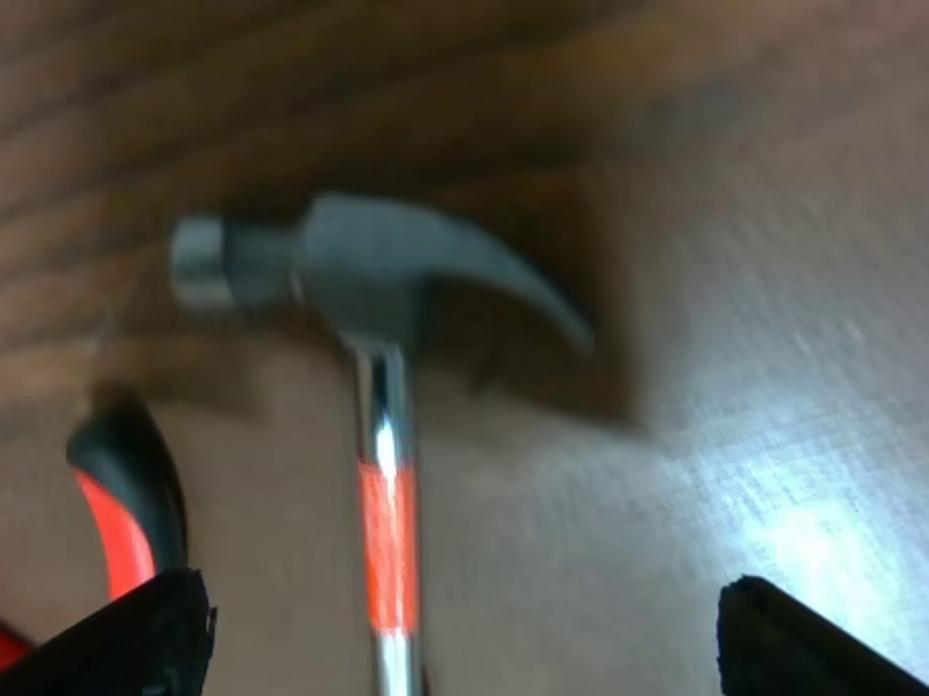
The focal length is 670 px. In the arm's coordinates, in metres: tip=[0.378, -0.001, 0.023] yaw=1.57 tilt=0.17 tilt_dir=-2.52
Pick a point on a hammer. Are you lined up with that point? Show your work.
Hammer: at (349, 265)
Going straight down, the gripper lands at: (480, 497)
Gap right in the picture ≈ -0.020 m
Gap up in the picture ≈ 0.045 m
Picture right, in the arm's axes = (cos(yaw), sin(yaw)) = (cos(1.57), sin(1.57)) = (0.001, 1.000)
Picture up, in the arm's axes = (-sin(yaw), cos(yaw)) = (-1.000, 0.001)
Move = gap right · picture right + gap up · picture up = -0.020 · (0.001, 1.000) + 0.045 · (-1.000, 0.001) = (-0.045, -0.020) m
New position = tip + move = (0.378, -0.001) + (-0.045, -0.020) = (0.333, -0.021) m
Distance to move = √((-0.045)² + (-0.020)²) = 0.049 m
Lined up (within 0.02 m)? 0.049 ≥ 0.02, so no
